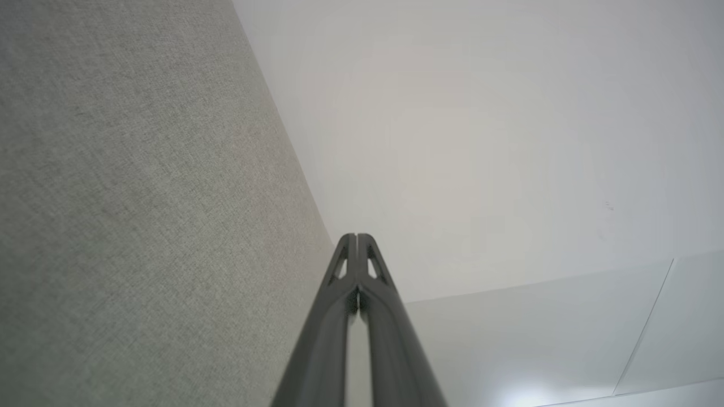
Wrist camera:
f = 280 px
> Is the gap between the camera and the surface at (x=155, y=214) smaller than 30 cm?
yes
> Compute the depth of the surface at (x=76, y=48) in camera coordinates. Measure in cm.
14.2 cm
> What's the as-the-crow-flies distance from the surface at (x=480, y=89) to the surface at (x=91, y=331) in cm?
58.7 cm
> Depth to the surface at (x=480, y=89), please. Measure in cm.
51.7 cm
> Kindly provide the distance between the surface at (x=91, y=230) and the surface at (x=155, y=214). Measure in cm.
3.7 cm
> Tell which is farther away: the surface at (x=257, y=24) or the surface at (x=463, y=219).
the surface at (x=463, y=219)
> What depth would a depth sensor at the camera report for the surface at (x=91, y=230) in cm?
13.4 cm
> Tell me the distance between the camera and the surface at (x=91, y=331). Measure in cm.
12.5 cm
